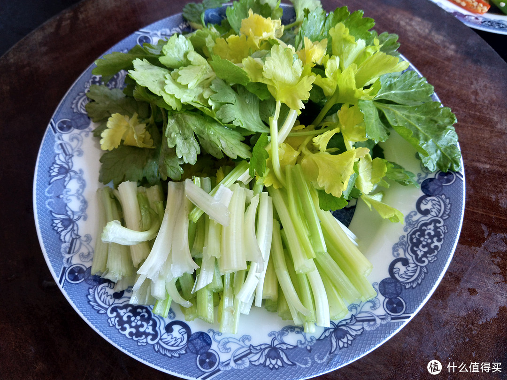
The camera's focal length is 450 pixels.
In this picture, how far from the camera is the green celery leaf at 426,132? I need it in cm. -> 27.9 centimetres
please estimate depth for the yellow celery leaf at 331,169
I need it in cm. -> 25.2 centimetres
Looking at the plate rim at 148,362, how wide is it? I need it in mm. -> 240 millimetres
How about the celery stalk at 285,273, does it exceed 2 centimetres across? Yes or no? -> No
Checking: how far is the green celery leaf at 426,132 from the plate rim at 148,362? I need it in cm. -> 21.3 centimetres
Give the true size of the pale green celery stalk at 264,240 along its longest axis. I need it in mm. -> 68 millimetres
